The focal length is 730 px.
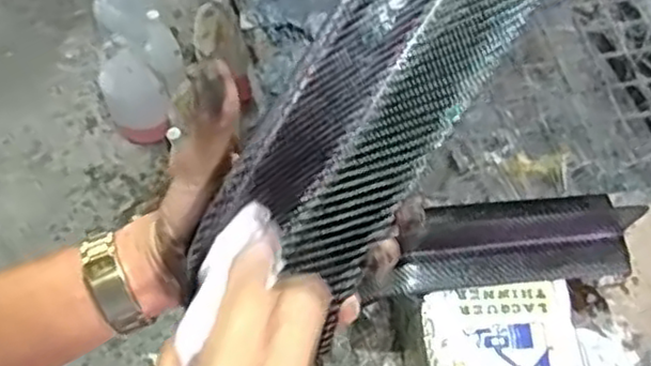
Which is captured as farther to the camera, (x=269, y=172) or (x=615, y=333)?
(x=615, y=333)

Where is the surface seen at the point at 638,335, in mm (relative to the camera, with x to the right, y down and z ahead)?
(355, 172, 793)

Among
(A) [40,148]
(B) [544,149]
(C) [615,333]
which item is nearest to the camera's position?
(C) [615,333]

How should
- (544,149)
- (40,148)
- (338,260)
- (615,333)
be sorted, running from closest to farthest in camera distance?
(338,260)
(615,333)
(544,149)
(40,148)

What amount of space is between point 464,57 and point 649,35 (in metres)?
0.83

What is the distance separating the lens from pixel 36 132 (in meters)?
1.86

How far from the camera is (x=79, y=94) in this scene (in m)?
1.90

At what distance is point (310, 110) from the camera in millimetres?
345

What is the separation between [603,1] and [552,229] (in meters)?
0.52

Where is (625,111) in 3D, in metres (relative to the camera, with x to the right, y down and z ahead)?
(0.414, -0.098, 0.988)

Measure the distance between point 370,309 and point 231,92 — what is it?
0.50 meters

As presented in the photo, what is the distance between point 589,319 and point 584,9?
50.8cm

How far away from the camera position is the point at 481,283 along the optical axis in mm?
701

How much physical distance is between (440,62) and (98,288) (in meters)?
0.22

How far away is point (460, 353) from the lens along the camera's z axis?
664 mm

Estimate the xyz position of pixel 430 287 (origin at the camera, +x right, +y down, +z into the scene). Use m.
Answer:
(0.103, 0.102, 0.696)

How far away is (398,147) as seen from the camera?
13.79 inches

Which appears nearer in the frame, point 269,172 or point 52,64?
point 269,172

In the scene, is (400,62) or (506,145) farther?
(506,145)

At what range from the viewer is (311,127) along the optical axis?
34.7cm

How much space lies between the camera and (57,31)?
2014 millimetres

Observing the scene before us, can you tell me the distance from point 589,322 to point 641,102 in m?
0.36

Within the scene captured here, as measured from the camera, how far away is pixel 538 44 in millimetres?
1043
